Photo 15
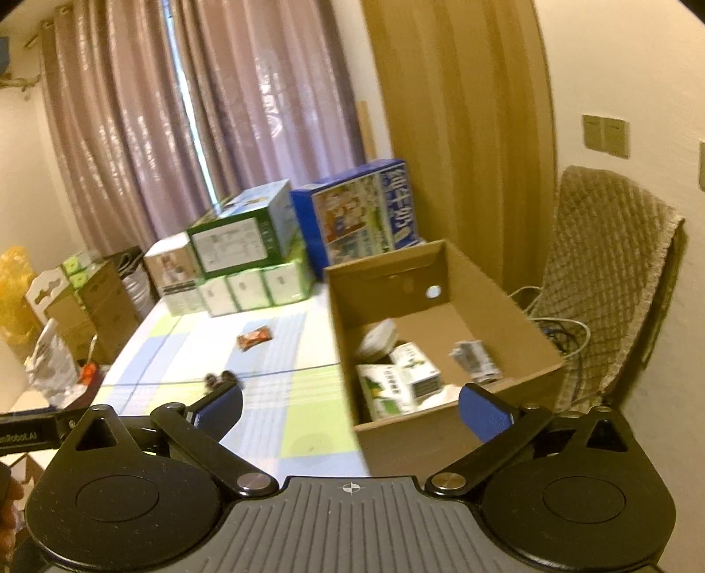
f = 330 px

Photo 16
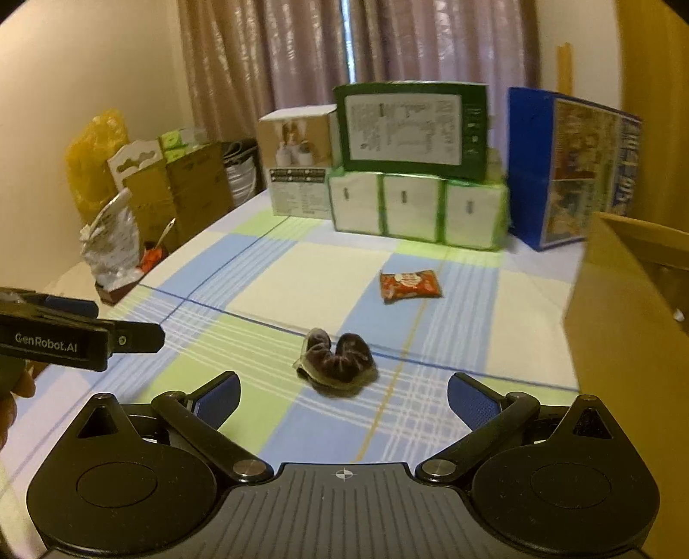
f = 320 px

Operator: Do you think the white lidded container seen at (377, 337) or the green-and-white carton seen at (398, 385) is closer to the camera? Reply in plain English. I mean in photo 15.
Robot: The green-and-white carton is the nearer one.
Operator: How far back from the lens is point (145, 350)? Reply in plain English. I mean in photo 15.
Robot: 67.4 centimetres from the camera.
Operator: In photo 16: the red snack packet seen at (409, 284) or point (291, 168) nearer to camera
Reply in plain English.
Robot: The red snack packet seen at (409, 284) is in front.
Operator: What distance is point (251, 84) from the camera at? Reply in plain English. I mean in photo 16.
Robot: Estimated at 137.7 centimetres.
